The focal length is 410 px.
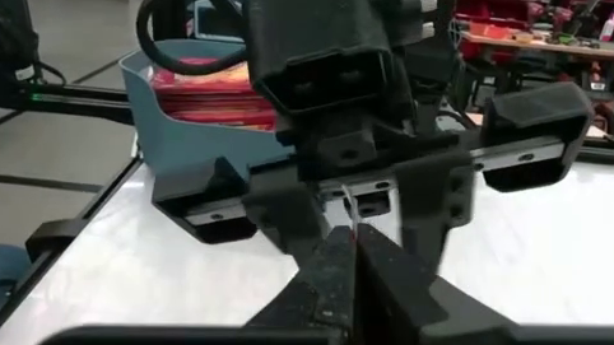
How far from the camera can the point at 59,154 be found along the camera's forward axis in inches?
82.65

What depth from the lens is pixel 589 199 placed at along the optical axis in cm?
48.8

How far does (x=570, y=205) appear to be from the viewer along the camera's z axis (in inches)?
18.59

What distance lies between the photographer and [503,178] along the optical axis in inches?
7.05

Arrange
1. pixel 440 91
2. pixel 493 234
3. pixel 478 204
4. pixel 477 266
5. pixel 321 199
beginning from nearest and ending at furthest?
pixel 321 199
pixel 477 266
pixel 493 234
pixel 478 204
pixel 440 91

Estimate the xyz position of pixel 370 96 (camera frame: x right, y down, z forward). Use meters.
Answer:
(0.023, -0.027, 0.148)

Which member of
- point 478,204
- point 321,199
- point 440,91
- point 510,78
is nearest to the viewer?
point 321,199

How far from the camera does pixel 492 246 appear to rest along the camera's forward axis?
15.40 inches

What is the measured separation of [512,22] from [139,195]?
339.1 centimetres

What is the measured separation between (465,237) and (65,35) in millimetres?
3904

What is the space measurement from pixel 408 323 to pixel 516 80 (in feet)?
9.542

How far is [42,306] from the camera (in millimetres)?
282

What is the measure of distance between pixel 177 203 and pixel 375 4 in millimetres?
111

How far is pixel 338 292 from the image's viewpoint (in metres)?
0.068

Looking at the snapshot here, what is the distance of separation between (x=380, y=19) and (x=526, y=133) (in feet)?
0.234

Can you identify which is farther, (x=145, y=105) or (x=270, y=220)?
(x=145, y=105)

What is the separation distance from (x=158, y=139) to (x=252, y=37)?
1.000ft

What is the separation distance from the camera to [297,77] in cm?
13.2

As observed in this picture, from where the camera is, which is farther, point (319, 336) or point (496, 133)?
point (496, 133)

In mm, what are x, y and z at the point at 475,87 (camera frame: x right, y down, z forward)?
(1064, -539, 2583)

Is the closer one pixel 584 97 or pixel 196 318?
pixel 584 97

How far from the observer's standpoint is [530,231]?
16.56 inches

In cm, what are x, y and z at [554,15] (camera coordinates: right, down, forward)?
(168.1, -106.3, 275.7)
